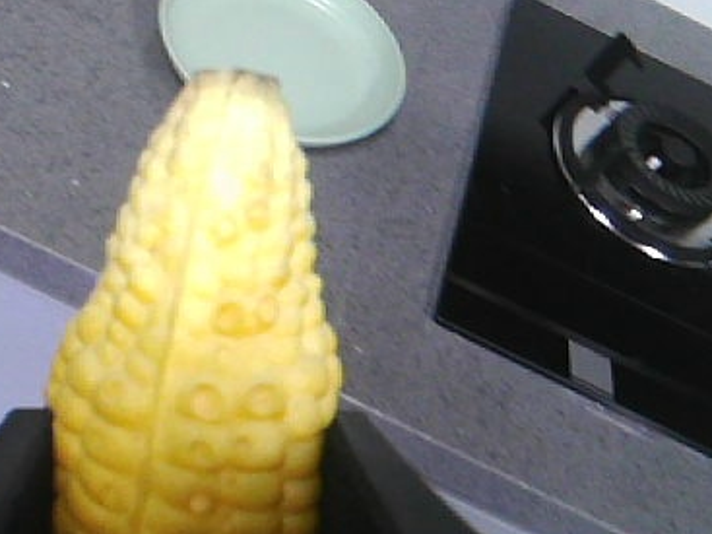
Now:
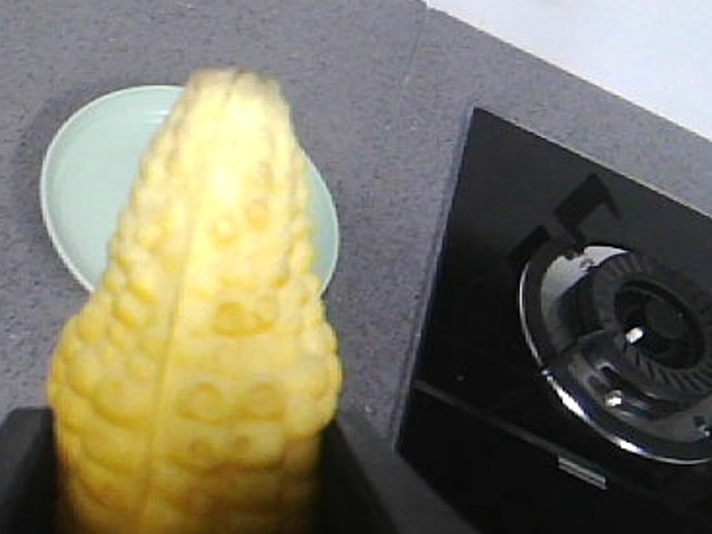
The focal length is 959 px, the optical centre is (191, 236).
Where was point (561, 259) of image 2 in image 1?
[589, 110]
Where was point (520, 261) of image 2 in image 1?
[553, 116]
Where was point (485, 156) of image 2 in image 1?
[525, 29]
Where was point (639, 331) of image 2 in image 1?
[657, 159]
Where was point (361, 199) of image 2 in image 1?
[419, 56]
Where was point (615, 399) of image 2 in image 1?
[638, 214]
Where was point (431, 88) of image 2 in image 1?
out of view
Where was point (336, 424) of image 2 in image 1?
on the gripper
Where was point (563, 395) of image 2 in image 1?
[594, 211]
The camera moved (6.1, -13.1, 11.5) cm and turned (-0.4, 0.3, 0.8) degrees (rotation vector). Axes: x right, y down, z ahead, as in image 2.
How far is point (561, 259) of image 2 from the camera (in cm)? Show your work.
Same point in image 1: (589, 110)
Lens distortion: small
Without the rotation = (589, 110) rotated by (0.4, -0.3, -0.8) degrees = (582, 98)
Disparity in y = 98 - 259 = -161 px
Pixels from centre = 98 - 236 = -138 px
Depth = (focal length · move down - pixels from centre · move ahead) / disparity = (959 · (-13.1) - (-138) · 11.5) / (-161) = (-12562.9 - (-1587)) / (-161) = -10975.9 / (-161) = 68.2 cm
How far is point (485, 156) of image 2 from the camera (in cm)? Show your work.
Same point in image 1: (525, 29)
Lens distortion: small
Without the rotation = (525, 29) rotated by (0.4, -0.3, -0.8) degrees = (517, 18)
Disparity in y = 18 - 156 = -138 px
Pixels from centre = 18 - 236 = -218 px
Depth = (focal length · move down - pixels from centre · move ahead) / disparity = (959 · (-13.1) - (-218) · 11.5) / (-138) = (-12562.9 - (-2507)) / (-138) = -10055.9 / (-138) = 72.9 cm
